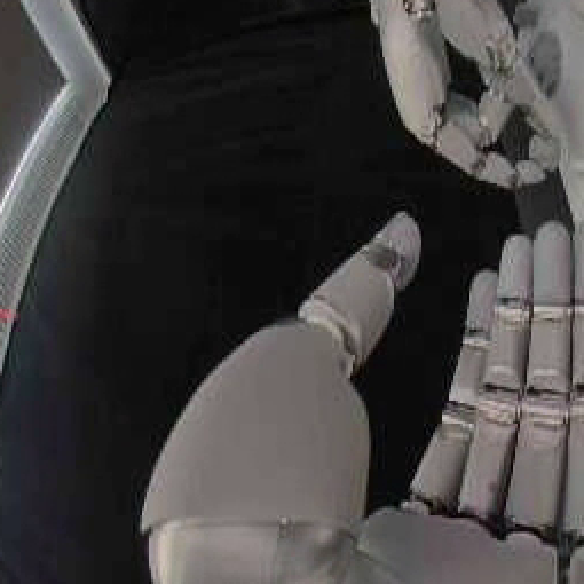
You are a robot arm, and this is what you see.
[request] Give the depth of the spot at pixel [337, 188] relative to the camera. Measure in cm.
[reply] Approximately 79.4cm
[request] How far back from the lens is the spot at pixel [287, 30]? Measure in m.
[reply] Approximately 1.274m
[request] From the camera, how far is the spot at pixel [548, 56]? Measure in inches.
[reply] Approximately 8.3in
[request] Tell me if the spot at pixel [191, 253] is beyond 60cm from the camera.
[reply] Yes
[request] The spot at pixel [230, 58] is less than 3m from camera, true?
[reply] Yes
